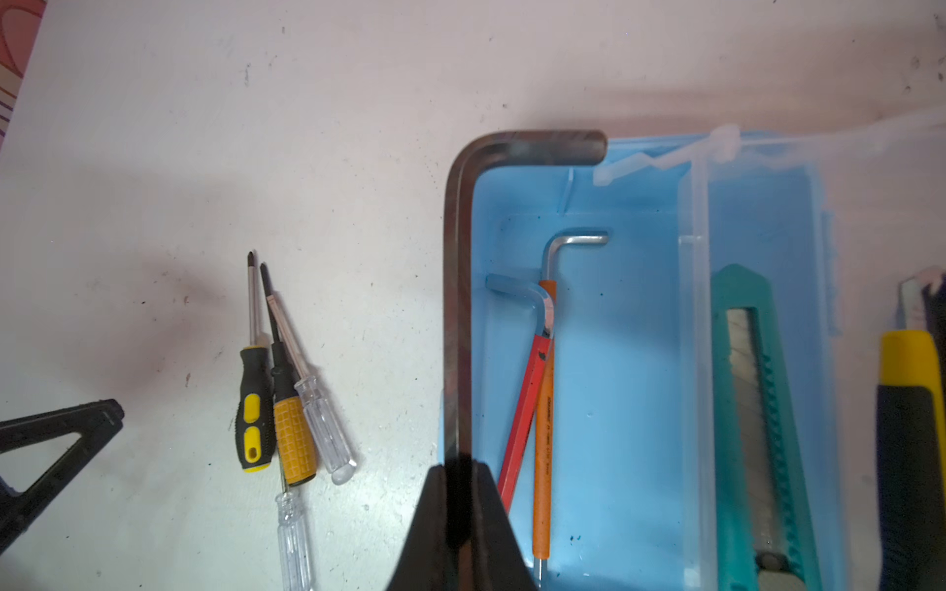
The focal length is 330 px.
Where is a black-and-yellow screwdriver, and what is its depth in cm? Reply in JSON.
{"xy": [254, 413], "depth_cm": 23.9}
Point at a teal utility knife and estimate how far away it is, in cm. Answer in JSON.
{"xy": [763, 515], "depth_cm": 11.6}
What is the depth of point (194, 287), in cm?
28.9
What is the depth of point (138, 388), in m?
0.288
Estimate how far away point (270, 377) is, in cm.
25.8
